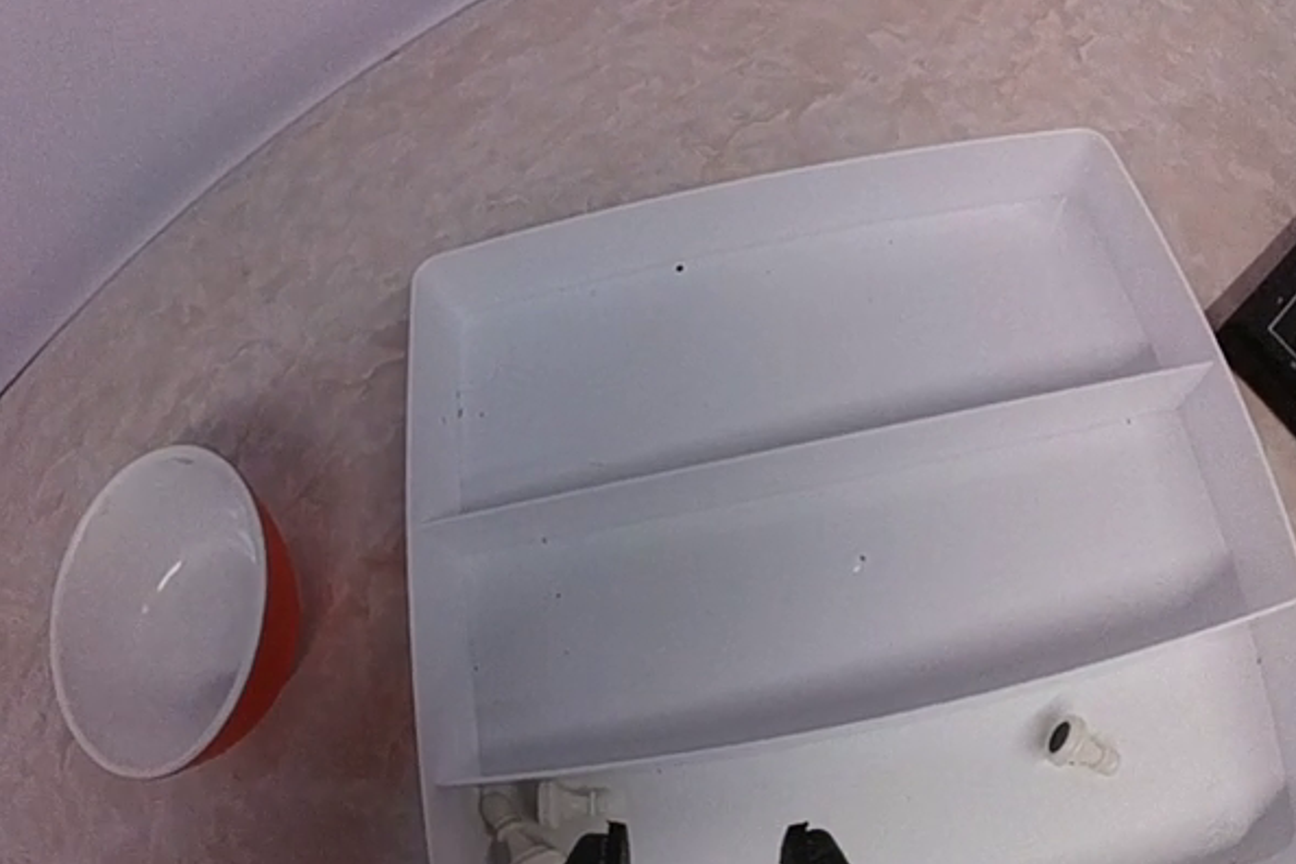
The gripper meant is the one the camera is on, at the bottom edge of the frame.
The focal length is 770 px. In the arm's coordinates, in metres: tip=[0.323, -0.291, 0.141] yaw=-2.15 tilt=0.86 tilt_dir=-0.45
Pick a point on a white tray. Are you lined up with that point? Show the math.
White tray: at (823, 590)
Where the gripper would land if it went straight down: (764, 818)
Gap right in the picture ≈ 0.021 m
Gap up in the picture ≈ 0.069 m
Picture right, in the arm's axes = (cos(yaw), sin(yaw)) = (cos(-2.15), sin(-2.15)) = (-0.547, -0.837)
Picture up, in the arm's axes = (-sin(yaw), cos(yaw)) = (0.837, -0.547)
Move = gap right * picture right + gap up * picture up = 0.021 * (-0.547, -0.837) + 0.069 * (0.837, -0.547) = (0.046, -0.055) m
New position = tip + move = (0.323, -0.291) + (0.046, -0.055) = (0.369, -0.346) m
Length of the move = sqrt(0.046^2 + (-0.055)^2) = 0.072 m
Lined up (within 0.02 m)? 0.072 >= 0.02, so no
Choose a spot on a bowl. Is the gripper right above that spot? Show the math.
Bowl: at (169, 612)
Where the gripper would land if it went straight down: (764, 818)
Gap right in the picture ≈ -0.226 m
Gap up in the picture ≈ 0.062 m
Picture right, in the arm's axes = (cos(yaw), sin(yaw)) = (cos(-2.15), sin(-2.15)) = (-0.547, -0.837)
Picture up, in the arm's axes = (-sin(yaw), cos(yaw)) = (0.837, -0.547)
Move = gap right * picture right + gap up * picture up = -0.226 * (-0.547, -0.837) + 0.062 * (0.837, -0.547) = (0.176, 0.155) m
New position = tip + move = (0.323, -0.291) + (0.176, 0.155) = (0.499, -0.136) m
Length of the move = sqrt(0.176^2 + 0.155^2) = 0.235 m
Lined up (within 0.02 m)? 0.235 >= 0.02, so no
